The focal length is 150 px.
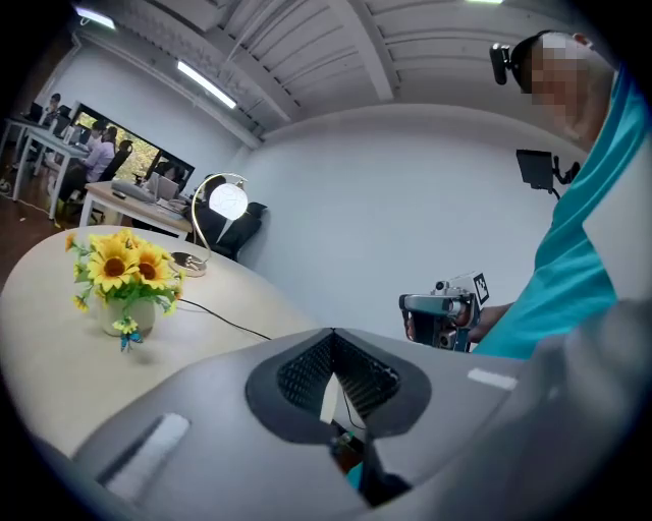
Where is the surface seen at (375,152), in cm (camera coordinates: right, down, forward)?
(49.1, -108.2, 137.4)

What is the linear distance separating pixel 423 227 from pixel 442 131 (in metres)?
1.08

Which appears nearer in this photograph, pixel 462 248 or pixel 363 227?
pixel 462 248

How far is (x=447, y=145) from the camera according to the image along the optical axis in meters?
0.99

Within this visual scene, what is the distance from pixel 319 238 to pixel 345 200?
0.44 meters

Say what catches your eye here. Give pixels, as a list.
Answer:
- lit globe (226, 200)

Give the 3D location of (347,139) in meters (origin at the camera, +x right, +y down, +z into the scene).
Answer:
(0.248, -1.444, 1.626)

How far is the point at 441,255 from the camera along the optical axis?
0.91 metres

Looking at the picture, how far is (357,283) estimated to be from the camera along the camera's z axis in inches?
46.09

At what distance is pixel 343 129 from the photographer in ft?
5.65

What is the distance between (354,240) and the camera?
1273mm

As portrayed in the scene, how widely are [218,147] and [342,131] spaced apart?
4.00 meters

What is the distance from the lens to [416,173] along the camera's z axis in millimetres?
1113

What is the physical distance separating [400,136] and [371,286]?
5.008 feet

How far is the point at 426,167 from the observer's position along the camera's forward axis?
1.07 meters

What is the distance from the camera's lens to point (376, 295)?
107.5 cm

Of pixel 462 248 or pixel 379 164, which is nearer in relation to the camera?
pixel 462 248

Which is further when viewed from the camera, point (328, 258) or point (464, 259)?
point (328, 258)
